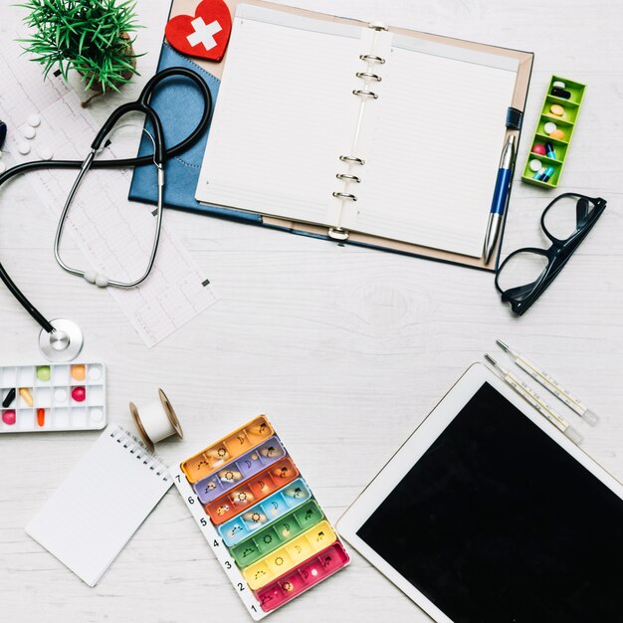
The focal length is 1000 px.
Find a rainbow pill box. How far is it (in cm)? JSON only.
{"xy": [259, 517], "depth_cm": 103.2}
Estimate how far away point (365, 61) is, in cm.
104.7
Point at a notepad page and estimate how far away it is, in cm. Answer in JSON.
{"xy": [282, 114], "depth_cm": 104.5}
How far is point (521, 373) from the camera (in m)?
1.05
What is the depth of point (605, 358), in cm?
105.3
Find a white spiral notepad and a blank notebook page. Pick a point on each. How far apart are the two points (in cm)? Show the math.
White spiral notepad: at (102, 504), depth: about 102.6 cm
Blank notebook page: at (436, 145), depth: about 104.7 cm
Difference in the image plane: about 50.9 cm
Depth difference = 104.7 - 102.6 = 2.1 cm
Total distance = sqrt(difference in the image plane^2 + depth difference^2) = sqrt(50.9^2 + 2.1^2) = 50.9 cm
